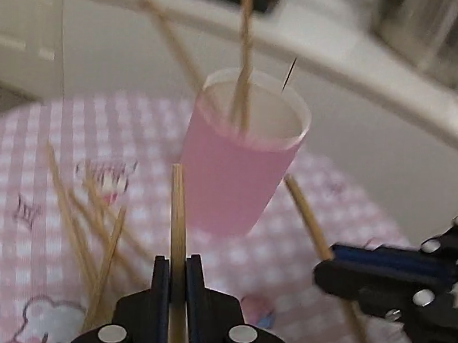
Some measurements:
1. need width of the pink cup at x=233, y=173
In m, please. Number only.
0.073
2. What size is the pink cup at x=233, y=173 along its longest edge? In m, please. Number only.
0.134
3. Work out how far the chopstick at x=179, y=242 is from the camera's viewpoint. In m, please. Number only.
0.129
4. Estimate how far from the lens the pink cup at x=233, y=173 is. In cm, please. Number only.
23.0
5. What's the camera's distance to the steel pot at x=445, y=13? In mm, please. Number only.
396
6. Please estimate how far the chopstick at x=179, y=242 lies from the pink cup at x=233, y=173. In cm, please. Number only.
11.0
